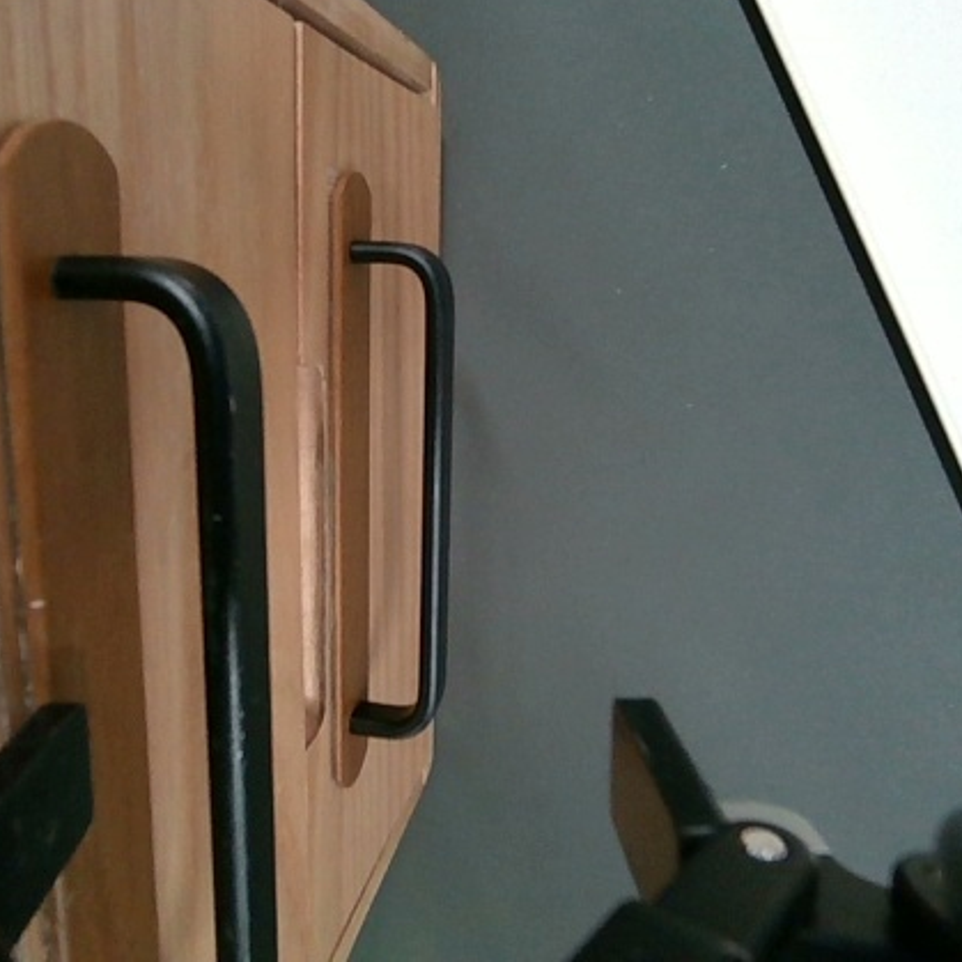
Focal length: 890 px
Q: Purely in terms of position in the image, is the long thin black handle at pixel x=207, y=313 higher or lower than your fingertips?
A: higher
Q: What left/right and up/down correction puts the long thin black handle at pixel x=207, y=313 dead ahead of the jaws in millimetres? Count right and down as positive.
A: [-19, -70]
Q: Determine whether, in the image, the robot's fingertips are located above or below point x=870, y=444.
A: below
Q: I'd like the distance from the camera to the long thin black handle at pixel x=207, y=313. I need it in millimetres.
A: 132
